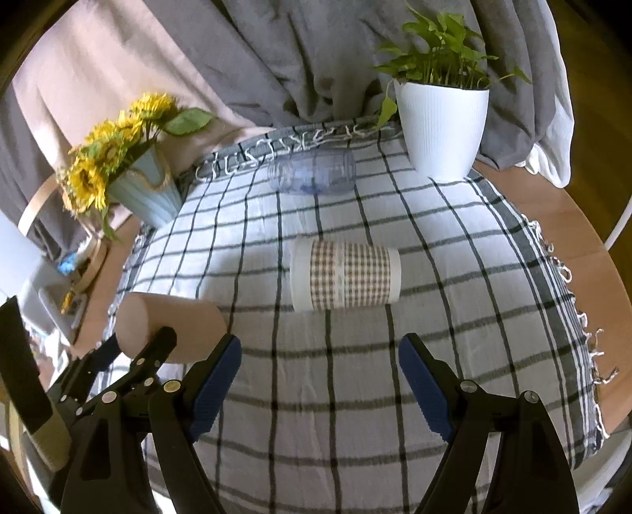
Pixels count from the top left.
I need the actual distance from the checked paper cup @ [346, 281] to the sunflower vase @ [142, 194], not the on-screen one. In millimetres, please. Tell me briefly.
approx 422 millimetres
The sunflower vase @ [142, 194] vs the white plant pot @ [442, 131], which is nearer the lens? Answer in a sentence.
The white plant pot is in front.
How wide should I open the fingers to get around the checked paper cup @ [346, 281]? In millimetres, please. Tell me briefly.
60 millimetres or so.
